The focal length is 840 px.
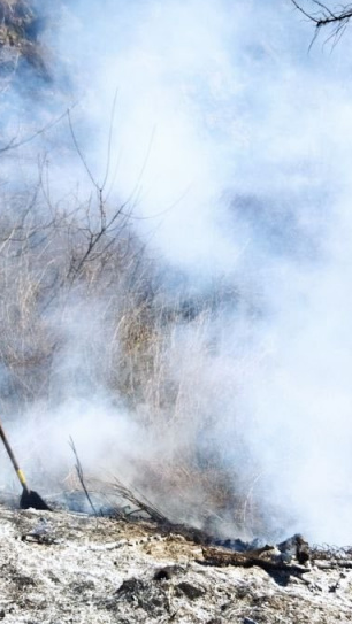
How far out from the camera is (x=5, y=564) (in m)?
3.99

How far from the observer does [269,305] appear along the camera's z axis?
8458 millimetres

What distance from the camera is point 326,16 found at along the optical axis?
3.27 metres

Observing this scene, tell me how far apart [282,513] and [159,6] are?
58.0ft

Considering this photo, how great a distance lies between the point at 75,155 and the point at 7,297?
21.1 feet

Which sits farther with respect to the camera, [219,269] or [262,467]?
[219,269]

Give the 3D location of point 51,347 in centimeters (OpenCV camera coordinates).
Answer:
(-102, 29, 682)

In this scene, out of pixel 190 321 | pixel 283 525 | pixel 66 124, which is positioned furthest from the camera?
pixel 66 124

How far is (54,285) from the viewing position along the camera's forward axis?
7.39 meters

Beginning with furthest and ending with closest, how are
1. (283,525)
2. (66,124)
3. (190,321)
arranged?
(66,124) → (190,321) → (283,525)

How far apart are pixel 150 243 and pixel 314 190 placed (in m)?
4.28

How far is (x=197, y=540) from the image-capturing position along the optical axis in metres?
5.03

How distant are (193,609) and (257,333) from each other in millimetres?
4221

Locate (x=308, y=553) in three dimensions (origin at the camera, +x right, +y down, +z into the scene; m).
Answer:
(0.72, 1.32, 4.62)

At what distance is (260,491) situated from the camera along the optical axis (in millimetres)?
5763

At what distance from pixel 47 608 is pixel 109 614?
0.27 meters

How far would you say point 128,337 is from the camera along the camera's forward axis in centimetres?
702

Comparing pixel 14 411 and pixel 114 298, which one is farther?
pixel 114 298

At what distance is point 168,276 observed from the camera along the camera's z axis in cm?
852

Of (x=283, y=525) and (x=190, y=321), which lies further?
(x=190, y=321)

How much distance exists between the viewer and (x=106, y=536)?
460 centimetres

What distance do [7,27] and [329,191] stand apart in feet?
33.3

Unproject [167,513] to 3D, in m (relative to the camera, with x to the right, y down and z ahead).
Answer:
(-0.06, 1.29, 5.39)
